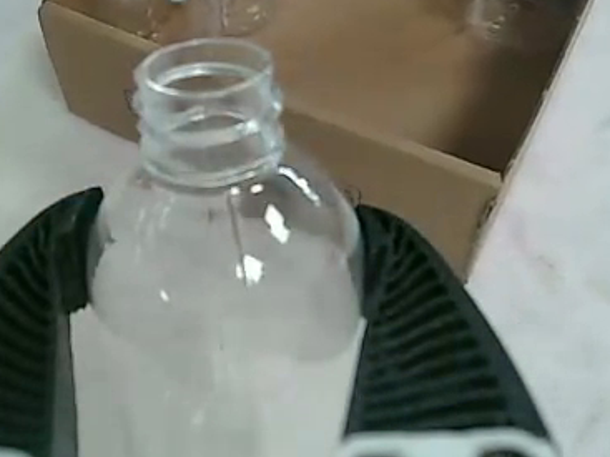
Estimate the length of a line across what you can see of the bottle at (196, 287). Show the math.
True span ≈ 4.5 cm
Opposite edges: (90, 287), (358, 287)
Span in pixels = 358 − 90 = 268 px
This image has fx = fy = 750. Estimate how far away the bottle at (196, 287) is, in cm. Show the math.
Distance = focal length × true span / span in pixels = 750 × 4.5 / 268 = 12.6 cm
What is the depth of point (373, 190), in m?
0.23
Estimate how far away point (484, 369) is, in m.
0.09
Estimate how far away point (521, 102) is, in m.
0.30
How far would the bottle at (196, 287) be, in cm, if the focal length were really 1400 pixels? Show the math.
Distance = focal length × true span / span in pixels = 1400 × 4.5 / 268 = 23.5 cm
